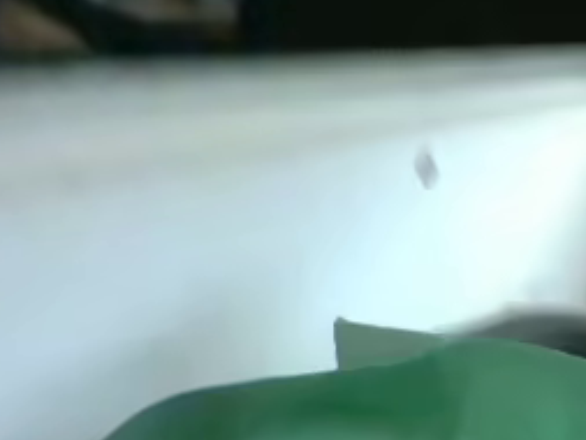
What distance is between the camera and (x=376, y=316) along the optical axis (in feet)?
1.727

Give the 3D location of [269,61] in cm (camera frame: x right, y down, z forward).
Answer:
(-1.2, -9.6, 46.9)

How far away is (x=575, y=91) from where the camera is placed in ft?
2.036

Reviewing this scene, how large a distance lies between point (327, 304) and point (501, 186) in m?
0.189

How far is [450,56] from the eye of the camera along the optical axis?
58.2 cm

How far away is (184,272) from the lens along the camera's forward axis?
0.401 metres

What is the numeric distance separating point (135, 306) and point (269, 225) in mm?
85

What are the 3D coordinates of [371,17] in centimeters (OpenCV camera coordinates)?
(5.6, -14.1, 52.8)

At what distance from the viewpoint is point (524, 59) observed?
2.100 feet

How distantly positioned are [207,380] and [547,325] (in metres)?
0.194

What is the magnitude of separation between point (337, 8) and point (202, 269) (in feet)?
0.684

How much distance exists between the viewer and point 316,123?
1.427 feet

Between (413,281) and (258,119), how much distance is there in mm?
193

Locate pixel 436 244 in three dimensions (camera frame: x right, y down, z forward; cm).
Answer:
(10.6, 1.8, 54.6)

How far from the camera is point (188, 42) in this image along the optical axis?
0.442m

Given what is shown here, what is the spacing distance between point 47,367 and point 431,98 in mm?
283

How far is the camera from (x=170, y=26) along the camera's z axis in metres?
0.434

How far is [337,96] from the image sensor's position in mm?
457
